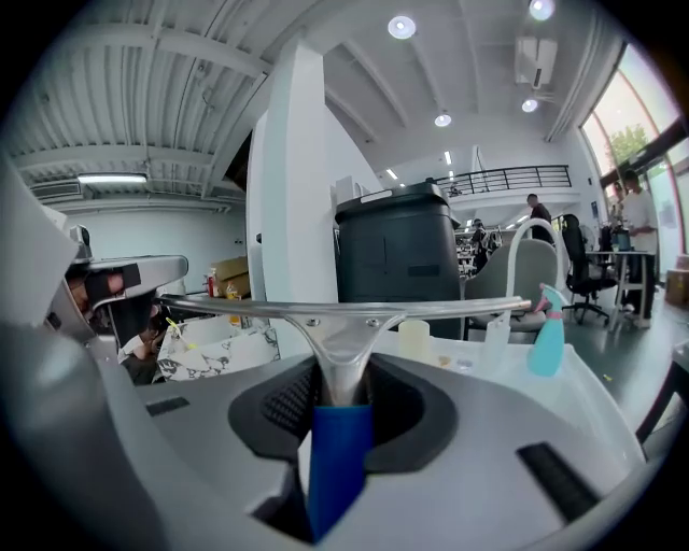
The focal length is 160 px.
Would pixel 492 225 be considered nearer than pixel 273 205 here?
No

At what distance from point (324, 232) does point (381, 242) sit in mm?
238

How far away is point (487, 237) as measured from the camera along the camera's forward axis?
3225mm

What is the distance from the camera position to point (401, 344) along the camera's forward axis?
417 mm

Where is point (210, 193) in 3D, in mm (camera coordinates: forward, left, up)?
(2381, 2537, 1527)

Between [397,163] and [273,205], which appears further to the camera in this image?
[397,163]

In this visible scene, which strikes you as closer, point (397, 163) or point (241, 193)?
point (241, 193)

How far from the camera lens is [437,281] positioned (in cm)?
55.5

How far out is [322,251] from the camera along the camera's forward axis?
2.131 ft

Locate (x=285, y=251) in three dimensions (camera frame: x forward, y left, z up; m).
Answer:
(0.530, 0.198, 0.076)

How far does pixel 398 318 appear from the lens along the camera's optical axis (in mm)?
115

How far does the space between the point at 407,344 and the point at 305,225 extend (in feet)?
1.700

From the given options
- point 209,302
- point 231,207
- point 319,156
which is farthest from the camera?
point 231,207

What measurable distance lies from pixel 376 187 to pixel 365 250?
2843 millimetres

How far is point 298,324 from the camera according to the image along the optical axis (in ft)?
0.361

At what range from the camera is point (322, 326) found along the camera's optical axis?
4.30 inches

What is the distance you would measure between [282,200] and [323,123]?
53.1cm

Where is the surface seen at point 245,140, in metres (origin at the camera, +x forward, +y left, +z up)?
(1.576, 1.285, 1.743)

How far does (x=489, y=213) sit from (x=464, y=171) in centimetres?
163.3

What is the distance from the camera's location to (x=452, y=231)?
56.9 centimetres

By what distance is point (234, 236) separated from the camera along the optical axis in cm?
336.7

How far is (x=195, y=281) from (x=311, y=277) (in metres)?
3.697

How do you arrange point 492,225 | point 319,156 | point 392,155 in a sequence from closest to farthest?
point 319,156, point 492,225, point 392,155
